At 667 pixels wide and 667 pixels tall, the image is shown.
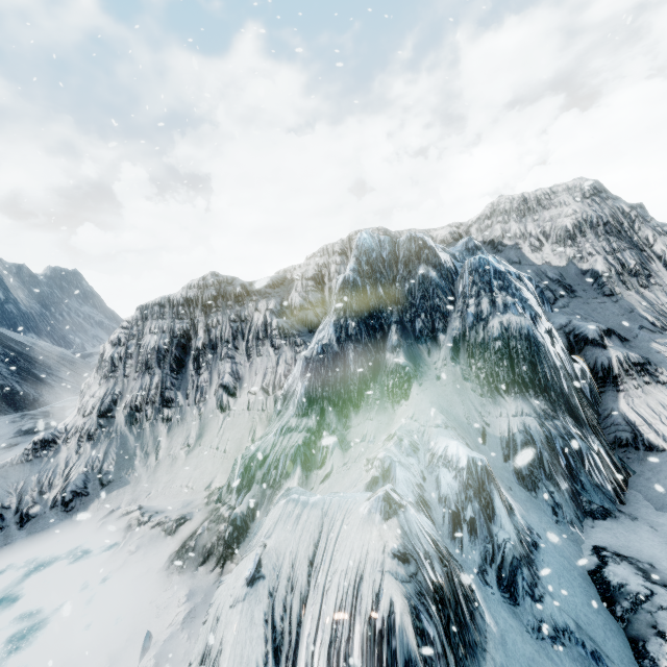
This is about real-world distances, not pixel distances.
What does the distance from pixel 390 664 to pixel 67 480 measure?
8.64 metres

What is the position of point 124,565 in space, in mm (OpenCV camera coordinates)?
(-3480, 3862, 5555)

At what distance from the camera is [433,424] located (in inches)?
213

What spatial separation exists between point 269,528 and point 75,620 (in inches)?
141

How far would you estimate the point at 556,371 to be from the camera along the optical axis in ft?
19.2

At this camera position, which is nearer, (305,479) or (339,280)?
(305,479)

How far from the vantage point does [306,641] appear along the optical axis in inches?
116

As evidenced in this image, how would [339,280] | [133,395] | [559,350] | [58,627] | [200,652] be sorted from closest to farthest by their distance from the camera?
[200,652]
[58,627]
[559,350]
[339,280]
[133,395]

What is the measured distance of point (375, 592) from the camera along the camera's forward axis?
2.78 m

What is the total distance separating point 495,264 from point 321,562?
7158 millimetres

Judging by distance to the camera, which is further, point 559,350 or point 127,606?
point 559,350

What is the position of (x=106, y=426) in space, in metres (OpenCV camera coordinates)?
(-6.19, 2.55, 9.10)

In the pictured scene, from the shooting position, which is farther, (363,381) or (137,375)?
(137,375)

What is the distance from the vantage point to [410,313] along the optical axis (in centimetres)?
809

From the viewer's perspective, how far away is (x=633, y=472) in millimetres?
4957

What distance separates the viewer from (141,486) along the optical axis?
25.5ft

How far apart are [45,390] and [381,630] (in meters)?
31.1

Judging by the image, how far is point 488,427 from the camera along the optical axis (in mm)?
5398

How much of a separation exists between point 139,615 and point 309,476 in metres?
2.87

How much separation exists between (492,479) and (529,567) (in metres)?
0.89

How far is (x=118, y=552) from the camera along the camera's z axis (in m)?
5.87

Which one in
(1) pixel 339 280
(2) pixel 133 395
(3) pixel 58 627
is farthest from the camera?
(2) pixel 133 395

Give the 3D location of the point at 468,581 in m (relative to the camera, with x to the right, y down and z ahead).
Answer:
(1.31, 2.40, 3.24)
